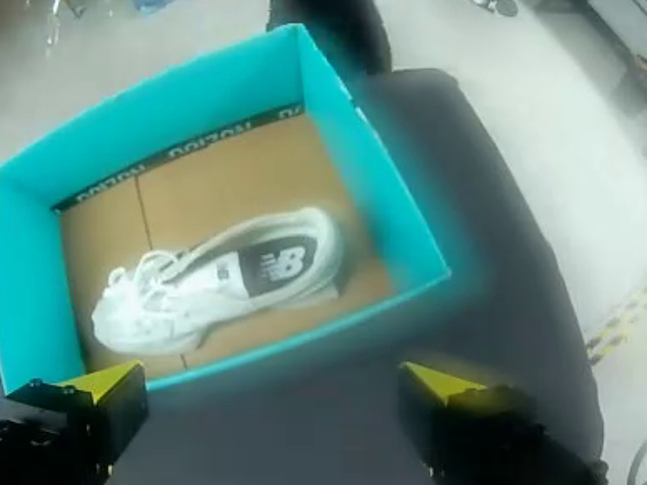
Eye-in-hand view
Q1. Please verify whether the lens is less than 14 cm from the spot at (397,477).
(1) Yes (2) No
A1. (2) No

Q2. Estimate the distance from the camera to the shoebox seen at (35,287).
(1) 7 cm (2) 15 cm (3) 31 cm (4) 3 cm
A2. (3) 31 cm

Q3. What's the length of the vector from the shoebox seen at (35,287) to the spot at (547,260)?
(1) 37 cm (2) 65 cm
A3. (2) 65 cm

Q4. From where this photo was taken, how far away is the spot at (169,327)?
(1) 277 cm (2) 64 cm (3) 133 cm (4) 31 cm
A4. (4) 31 cm

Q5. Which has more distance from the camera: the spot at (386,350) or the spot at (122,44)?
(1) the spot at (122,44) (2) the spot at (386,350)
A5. (1) the spot at (122,44)

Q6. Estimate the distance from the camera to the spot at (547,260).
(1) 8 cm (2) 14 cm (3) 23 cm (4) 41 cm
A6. (4) 41 cm

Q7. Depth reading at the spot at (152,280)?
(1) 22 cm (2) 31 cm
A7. (2) 31 cm

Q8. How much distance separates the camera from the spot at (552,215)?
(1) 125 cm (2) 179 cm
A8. (1) 125 cm

